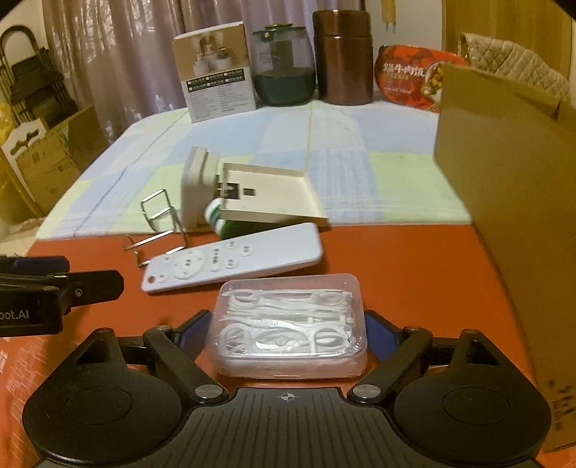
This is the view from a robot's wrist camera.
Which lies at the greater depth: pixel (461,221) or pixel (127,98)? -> The farther one is pixel (127,98).
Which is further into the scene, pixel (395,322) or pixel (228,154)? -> Pixel (228,154) sits farther back.
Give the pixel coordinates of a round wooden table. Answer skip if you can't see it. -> skip
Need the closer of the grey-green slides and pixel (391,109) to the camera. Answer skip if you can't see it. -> skip
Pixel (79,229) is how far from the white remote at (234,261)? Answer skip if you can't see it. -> 255 mm or so.
